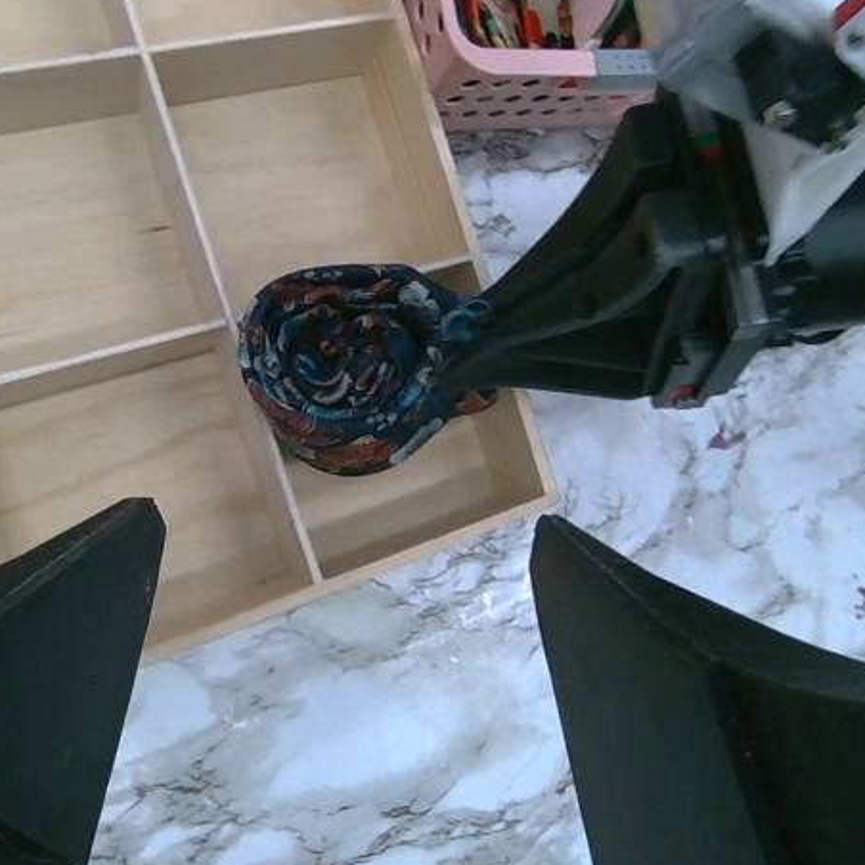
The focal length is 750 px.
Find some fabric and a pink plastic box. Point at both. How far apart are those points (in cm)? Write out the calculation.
Fabric: at (347, 345), depth ≈ 27.9 cm
Pink plastic box: at (534, 77), depth ≈ 30.1 cm
Gap across the image ≈ 13.5 cm
Depth gap = 30.1 - 27.9 = 2.2 cm
Distance = √(gap across the image² + depth gap²) = √(13.5² + 2.2²) = 13.7 cm
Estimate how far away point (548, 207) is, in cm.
39.2
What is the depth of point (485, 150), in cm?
38.3
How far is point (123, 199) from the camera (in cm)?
32.5
